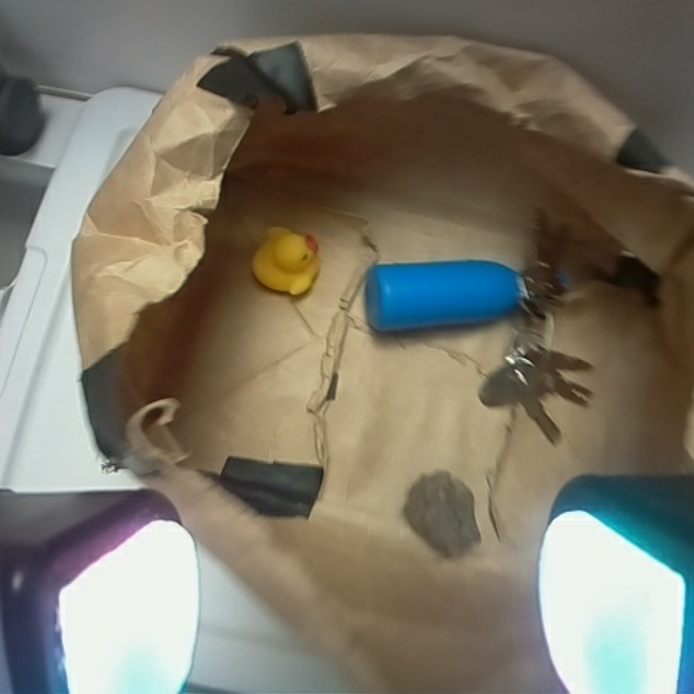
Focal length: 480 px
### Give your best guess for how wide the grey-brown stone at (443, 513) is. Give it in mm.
around 44 mm

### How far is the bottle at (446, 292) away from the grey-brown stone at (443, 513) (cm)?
around 11.1 cm

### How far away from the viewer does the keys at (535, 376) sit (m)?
around 0.260 m

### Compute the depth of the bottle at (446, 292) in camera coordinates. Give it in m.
around 0.234 m

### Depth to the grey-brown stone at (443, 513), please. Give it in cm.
around 23.9 cm

